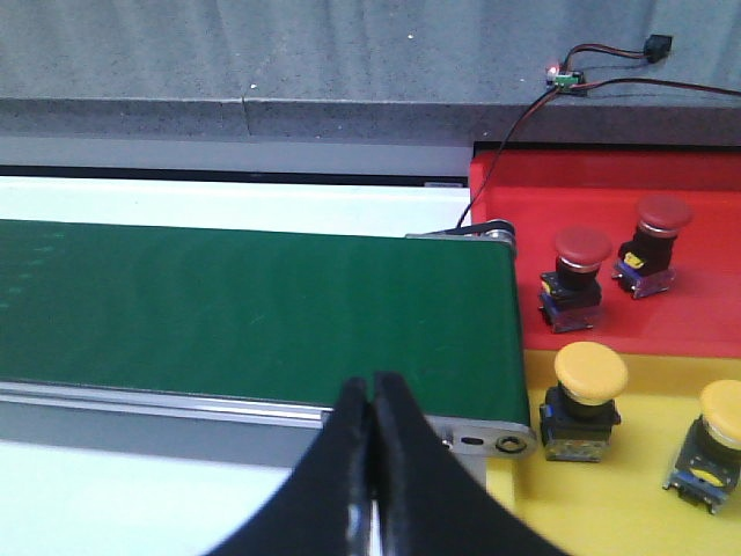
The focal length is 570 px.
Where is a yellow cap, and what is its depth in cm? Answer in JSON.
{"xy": [593, 373], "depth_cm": 31.2}
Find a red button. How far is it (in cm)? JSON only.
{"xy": [582, 246], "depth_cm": 39.2}
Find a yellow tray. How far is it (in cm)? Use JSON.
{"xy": [606, 509], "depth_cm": 33.4}
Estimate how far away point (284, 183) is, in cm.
62.2
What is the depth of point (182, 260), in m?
0.414
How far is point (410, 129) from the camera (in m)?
0.547
